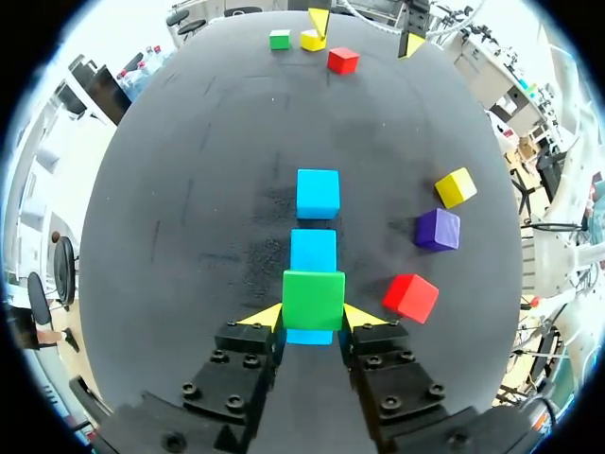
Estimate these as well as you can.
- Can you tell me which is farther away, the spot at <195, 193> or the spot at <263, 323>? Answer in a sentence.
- Of the spot at <195, 193> and the spot at <263, 323>, the camera is farther from the spot at <195, 193>.
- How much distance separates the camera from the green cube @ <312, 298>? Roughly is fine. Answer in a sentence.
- The z-distance from the camera to the green cube @ <312, 298> is 90 millimeters.
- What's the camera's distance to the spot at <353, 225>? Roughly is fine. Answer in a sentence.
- In camera coordinates, the spot at <353, 225> has a depth of 167 millimeters.
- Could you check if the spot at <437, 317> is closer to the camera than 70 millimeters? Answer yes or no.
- No.
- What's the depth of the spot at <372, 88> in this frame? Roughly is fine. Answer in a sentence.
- The distance between the camera and the spot at <372, 88> comes out to 209 millimeters.
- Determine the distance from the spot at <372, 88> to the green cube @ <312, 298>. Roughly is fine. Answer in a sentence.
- Between the spot at <372, 88> and the green cube @ <312, 298>, the distance is 267 millimeters.
